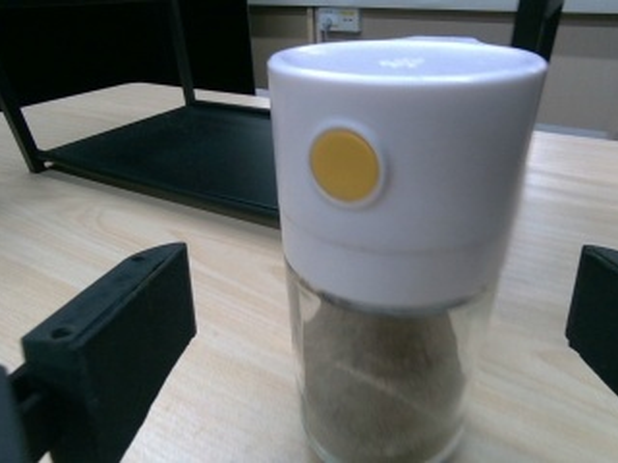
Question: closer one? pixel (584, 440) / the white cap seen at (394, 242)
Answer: the white cap seen at (394, 242)

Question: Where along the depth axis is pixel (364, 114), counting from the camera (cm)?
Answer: 7.0 centimeters

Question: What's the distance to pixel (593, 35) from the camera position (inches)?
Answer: 45.8 inches

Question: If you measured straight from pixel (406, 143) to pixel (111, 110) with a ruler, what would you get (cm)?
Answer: 54.8 centimeters

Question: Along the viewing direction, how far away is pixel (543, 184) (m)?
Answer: 0.317 meters

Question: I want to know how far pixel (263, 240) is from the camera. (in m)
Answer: 0.267 meters

